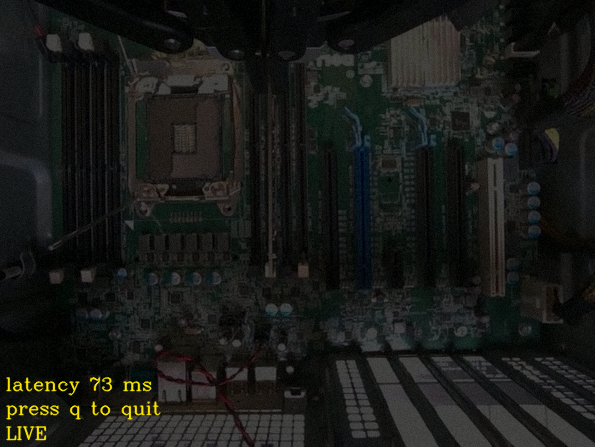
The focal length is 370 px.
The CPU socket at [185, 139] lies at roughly twenty-four centimetres from the camera.
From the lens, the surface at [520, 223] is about twenty-four centimetres away.
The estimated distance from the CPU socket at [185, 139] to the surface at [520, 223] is twenty-three centimetres.
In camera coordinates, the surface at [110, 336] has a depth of twenty-four centimetres.
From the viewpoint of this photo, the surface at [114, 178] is twenty-four centimetres away.
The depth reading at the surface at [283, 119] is twenty-four centimetres.
